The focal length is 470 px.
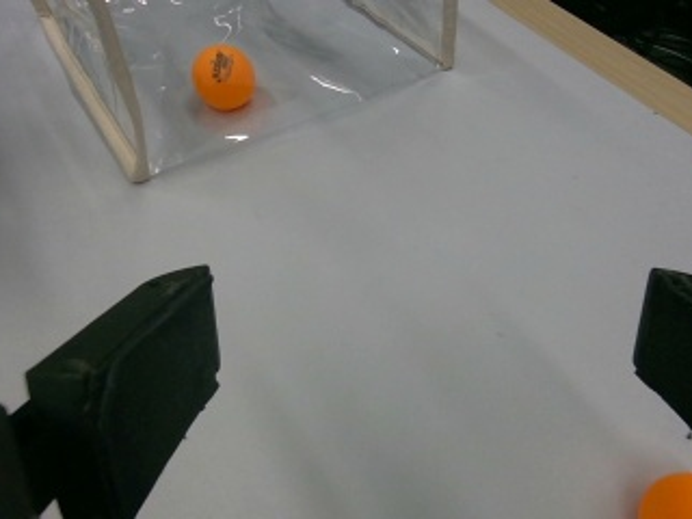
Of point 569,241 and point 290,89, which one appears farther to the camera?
point 290,89

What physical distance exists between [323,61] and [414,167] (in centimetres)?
12.7

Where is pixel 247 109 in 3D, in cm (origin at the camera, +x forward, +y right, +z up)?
(32.6, -6.6, 10.2)

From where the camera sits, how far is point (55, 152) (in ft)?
0.983

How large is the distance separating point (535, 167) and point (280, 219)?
0.552 feet

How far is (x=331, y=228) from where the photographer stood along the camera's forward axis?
0.269m

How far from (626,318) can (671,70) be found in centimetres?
163.8

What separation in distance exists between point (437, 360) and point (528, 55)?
28.7 centimetres

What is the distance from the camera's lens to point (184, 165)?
29.5 centimetres

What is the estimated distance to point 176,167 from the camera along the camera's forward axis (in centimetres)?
29.4

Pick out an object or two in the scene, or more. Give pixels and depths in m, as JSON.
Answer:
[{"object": "bag", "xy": [308, 61], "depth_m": 0.360}]

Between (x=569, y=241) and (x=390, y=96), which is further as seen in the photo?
(x=390, y=96)

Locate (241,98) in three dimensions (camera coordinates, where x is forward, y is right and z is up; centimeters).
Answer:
(31.4, -6.8, 10.5)

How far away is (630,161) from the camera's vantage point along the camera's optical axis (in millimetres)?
305

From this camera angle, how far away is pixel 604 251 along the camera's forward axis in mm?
262

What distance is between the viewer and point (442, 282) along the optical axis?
249mm

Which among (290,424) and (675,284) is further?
(290,424)

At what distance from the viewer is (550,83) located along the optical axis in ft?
1.164
